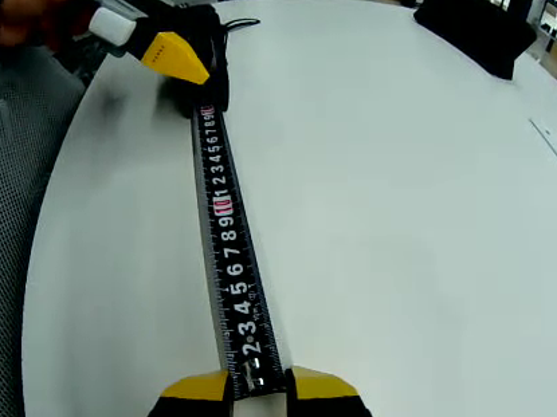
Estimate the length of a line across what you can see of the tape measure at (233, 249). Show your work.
Physical span ≈ 2.5 cm
Endpoints: (205, 256), (252, 245)
Span in the image = sqrt((252 - 205)^2 + (256 - 245)^2) = 48 px
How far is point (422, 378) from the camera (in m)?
0.12
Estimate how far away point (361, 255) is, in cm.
15.4
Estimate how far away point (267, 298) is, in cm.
14.5
